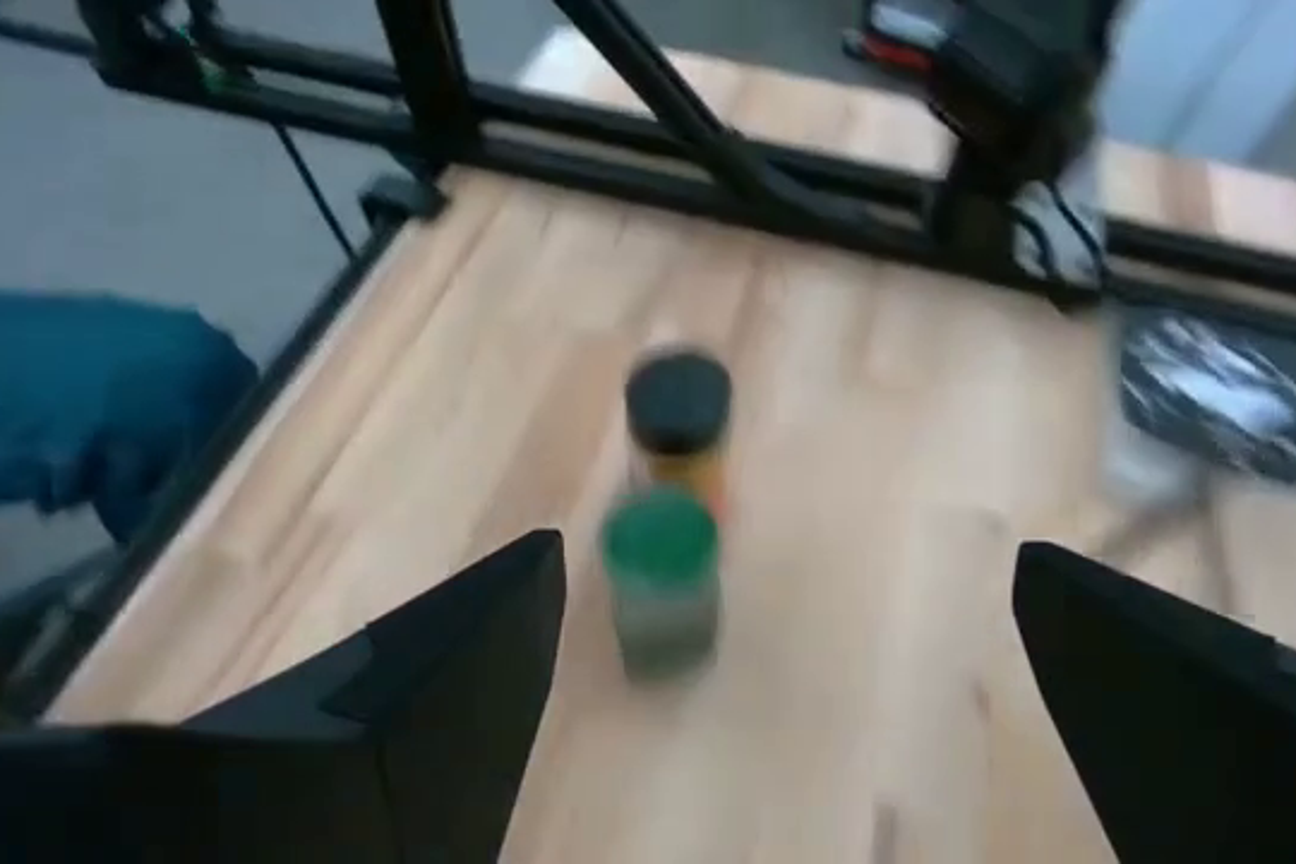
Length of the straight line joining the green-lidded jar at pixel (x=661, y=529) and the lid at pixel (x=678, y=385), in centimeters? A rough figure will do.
around 6cm
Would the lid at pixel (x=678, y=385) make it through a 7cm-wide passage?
yes
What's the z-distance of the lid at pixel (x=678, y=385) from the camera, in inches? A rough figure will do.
around 12in
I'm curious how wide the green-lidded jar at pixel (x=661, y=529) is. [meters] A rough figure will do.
around 0.04m
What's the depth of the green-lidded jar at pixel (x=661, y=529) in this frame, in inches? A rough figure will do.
around 11in
